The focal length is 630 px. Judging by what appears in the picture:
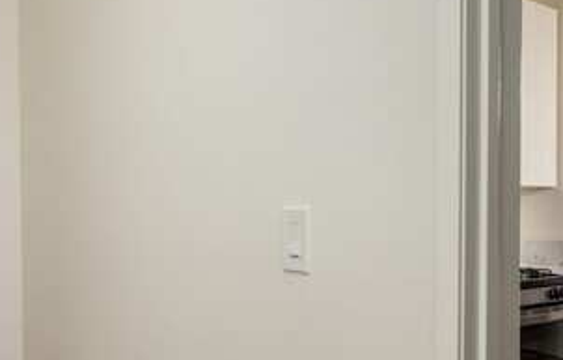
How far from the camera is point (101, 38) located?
2282mm

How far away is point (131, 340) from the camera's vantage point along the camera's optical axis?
2.02 metres

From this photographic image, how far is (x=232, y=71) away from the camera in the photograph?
147 cm

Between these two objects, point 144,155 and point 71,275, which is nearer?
point 144,155

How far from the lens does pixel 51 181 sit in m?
2.91

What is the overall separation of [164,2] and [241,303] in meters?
0.90

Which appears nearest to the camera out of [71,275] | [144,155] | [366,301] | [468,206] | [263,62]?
[468,206]

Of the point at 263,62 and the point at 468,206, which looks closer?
the point at 468,206

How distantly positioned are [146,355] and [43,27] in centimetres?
185

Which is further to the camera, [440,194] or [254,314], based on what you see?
[254,314]

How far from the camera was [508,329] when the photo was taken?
946 millimetres

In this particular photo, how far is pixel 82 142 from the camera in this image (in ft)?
8.11

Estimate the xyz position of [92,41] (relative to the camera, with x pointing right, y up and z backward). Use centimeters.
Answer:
(-71, 52, -237)

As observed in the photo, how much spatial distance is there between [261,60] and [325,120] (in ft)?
0.89

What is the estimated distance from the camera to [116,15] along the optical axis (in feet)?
7.05

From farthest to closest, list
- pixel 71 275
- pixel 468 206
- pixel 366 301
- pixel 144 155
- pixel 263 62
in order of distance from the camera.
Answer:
pixel 71 275 → pixel 144 155 → pixel 263 62 → pixel 366 301 → pixel 468 206

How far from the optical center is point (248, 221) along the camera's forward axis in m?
1.41

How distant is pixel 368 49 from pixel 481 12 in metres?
0.22

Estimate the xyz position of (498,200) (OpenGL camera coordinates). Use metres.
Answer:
(0.32, -0.03, -0.92)

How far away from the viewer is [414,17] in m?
0.96

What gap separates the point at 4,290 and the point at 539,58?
3.29 m

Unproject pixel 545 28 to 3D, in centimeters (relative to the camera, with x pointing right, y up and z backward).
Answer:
(156, 90, -376)

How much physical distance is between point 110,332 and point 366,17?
156 cm
